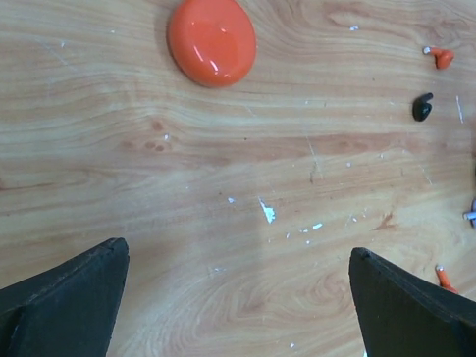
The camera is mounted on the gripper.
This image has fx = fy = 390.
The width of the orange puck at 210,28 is 0.047 m.
